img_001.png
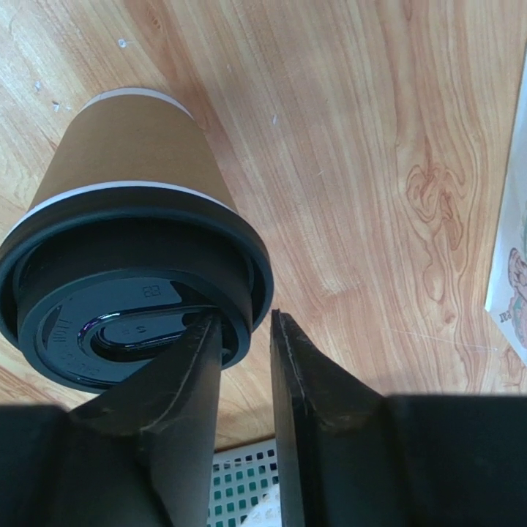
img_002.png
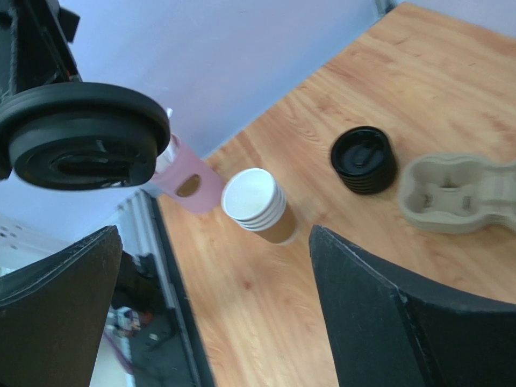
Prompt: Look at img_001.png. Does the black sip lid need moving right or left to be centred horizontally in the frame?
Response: Right

